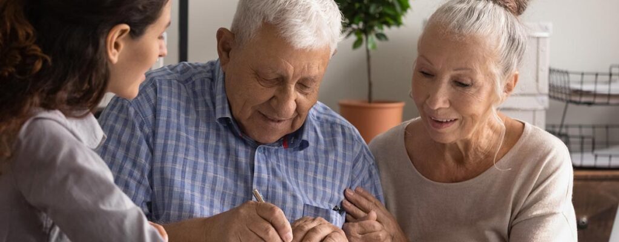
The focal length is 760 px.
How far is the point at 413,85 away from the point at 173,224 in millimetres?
657

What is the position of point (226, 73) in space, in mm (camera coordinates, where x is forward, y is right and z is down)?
(1711, -185, -107)

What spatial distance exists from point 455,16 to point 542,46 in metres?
1.85

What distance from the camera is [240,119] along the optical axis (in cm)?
170

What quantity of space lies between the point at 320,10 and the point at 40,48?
2.53 feet

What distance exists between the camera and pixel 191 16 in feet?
12.1

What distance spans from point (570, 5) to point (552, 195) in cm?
233

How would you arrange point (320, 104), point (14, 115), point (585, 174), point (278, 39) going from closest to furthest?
1. point (14, 115)
2. point (278, 39)
3. point (320, 104)
4. point (585, 174)

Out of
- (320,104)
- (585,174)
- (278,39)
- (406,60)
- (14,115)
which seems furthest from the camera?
(406,60)

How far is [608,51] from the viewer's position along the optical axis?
12.6ft

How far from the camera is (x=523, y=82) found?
1938 mm

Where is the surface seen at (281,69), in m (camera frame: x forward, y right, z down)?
(1.60, -0.06, -0.11)

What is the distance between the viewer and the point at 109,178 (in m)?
0.93

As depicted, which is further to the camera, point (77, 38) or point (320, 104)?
point (320, 104)

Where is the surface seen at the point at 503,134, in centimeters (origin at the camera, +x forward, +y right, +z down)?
(185, 47, 3)

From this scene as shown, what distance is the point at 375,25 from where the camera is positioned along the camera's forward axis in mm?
3553

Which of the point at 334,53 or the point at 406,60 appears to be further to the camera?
the point at 406,60

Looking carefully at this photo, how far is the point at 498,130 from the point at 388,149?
0.28 meters

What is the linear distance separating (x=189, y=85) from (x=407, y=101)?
235cm

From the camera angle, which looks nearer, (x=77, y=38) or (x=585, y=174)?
(x=77, y=38)

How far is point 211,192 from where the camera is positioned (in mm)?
1646

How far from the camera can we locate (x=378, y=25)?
356 centimetres

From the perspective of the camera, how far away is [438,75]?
5.65 feet
